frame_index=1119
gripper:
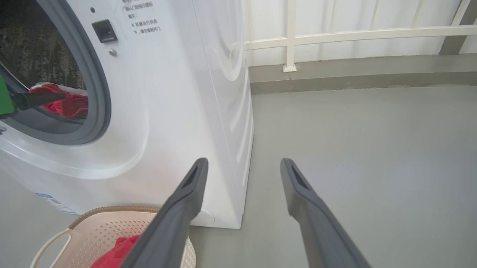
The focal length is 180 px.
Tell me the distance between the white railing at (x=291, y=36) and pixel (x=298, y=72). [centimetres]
Approx. 17.9 centimeters.
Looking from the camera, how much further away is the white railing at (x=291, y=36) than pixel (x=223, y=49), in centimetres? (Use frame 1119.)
Approx. 54.1 centimeters.
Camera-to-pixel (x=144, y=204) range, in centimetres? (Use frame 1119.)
Approx. 38.9 centimeters.
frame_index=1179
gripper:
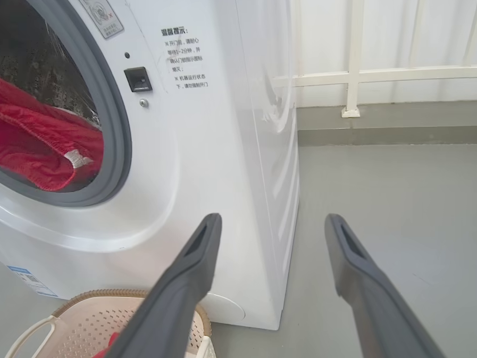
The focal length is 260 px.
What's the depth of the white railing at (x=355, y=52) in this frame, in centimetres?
Approx. 81.9 centimeters.
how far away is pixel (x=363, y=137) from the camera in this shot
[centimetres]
Approx. 89.8 centimeters.
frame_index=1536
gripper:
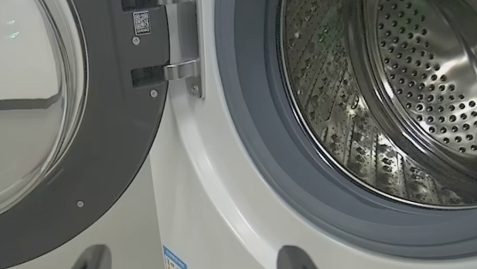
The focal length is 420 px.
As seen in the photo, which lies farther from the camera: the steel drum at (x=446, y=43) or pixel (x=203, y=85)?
The steel drum at (x=446, y=43).
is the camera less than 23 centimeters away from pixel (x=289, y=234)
Nope.
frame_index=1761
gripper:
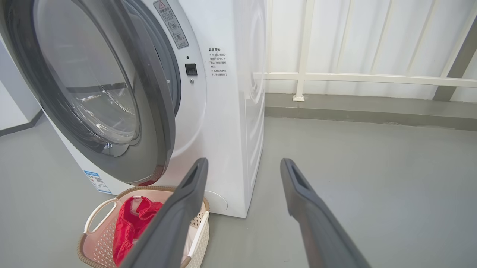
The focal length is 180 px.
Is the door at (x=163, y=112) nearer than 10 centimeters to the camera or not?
Nope.
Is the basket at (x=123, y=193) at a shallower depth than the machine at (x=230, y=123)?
Nope.
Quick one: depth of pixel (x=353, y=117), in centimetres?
Approx. 100.4 centimeters.
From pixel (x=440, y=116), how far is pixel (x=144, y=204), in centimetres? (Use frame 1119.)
Approx. 100.3 centimeters.
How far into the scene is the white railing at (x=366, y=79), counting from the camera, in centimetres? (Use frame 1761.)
Approx. 96.3 centimeters.
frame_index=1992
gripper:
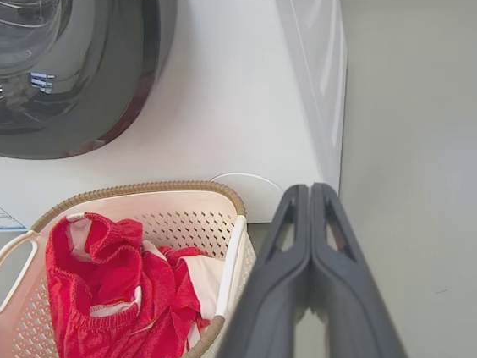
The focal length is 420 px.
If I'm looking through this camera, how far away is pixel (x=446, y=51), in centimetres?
Approx. 69.8 centimeters.
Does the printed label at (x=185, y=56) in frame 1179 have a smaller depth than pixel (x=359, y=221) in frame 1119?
Yep.
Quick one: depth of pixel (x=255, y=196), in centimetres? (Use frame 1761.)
Approx. 61.4 centimeters.
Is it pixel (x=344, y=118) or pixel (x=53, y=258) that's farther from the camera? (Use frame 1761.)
Pixel (x=344, y=118).
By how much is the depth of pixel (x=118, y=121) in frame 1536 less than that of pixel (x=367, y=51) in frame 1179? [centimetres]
44.0 centimeters.
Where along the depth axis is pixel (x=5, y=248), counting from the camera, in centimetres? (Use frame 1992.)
Approx. 49.8 centimeters.
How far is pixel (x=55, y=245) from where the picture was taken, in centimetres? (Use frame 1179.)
Approx. 44.4 centimeters.
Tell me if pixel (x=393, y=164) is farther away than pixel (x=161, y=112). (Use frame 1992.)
Yep.
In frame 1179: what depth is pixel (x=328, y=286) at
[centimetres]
Approx. 49.9 centimeters.
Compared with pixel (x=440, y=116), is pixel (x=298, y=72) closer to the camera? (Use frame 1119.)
Nope.
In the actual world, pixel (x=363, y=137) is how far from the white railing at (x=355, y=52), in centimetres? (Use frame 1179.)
Approx. 28.8 centimeters.
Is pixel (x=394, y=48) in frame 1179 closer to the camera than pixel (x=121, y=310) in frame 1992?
Nope.
